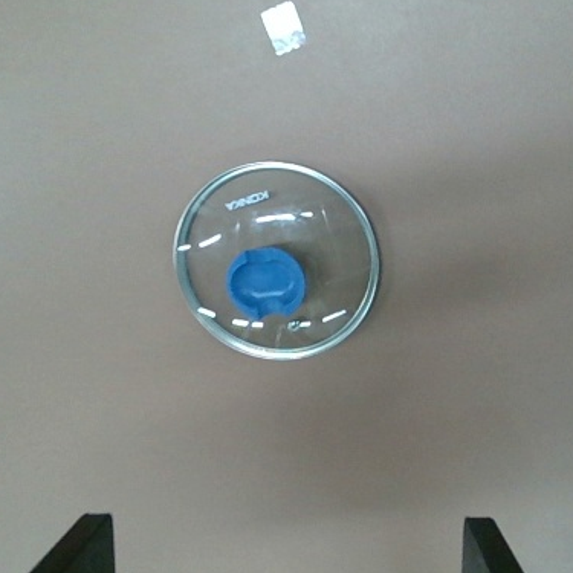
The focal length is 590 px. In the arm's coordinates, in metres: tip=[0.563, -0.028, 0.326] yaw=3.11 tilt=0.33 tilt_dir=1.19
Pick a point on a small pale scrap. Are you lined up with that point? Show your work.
Small pale scrap: pixel (284, 29)
Spot straight below the gripper: (361, 221)
Offset right in the picture ≈ -0.057 m
Offset up in the picture ≈ 0.140 m
Picture right, in the arm's axes = (cos(yaw), sin(yaw)) = (cos(3.11), sin(3.11)) = (-1.000, 0.032)
Picture up, in the arm's axes = (-sin(yaw), cos(yaw)) = (-0.032, -1.000)
Move = offset right * picture right + offset up * picture up = -0.057 * (-1.000, 0.032) + 0.140 * (-0.032, -1.000) = (0.053, -0.142) m
Goal = tip + move = (0.563, -0.028) + (0.053, -0.142) = (0.616, -0.170) m
Distance to move = sqrt(0.053^2 + (-0.142)^2) = 0.152 m
Lined up (within 0.02 m)? 0.152 >= 0.02, so no
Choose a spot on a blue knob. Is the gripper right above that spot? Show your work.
Blue knob: pixel (265, 278)
Spot straight below the gripper: (361, 221)
Offset right in the picture ≈ -0.071 m
Offset up in the picture ≈ -0.033 m
Picture right, in the arm's axes = (cos(yaw), sin(yaw)) = (cos(3.11), sin(3.11)) = (-1.000, 0.032)
Picture up, in the arm's axes = (-sin(yaw), cos(yaw)) = (-0.032, -1.000)
Move = offset right * picture right + offset up * picture up = -0.071 * (-1.000, 0.032) + (-0.033) * (-0.032, -1.000) = (0.072, 0.031) m
Goal = tip + move = (0.563, -0.028) + (0.072, 0.031) = (0.635, 0.003) m
Distance to move = sqrt(0.072^2 + 0.031^2) = 0.078 m
Lined up (within 0.02 m)? 0.078 >= 0.02, so no
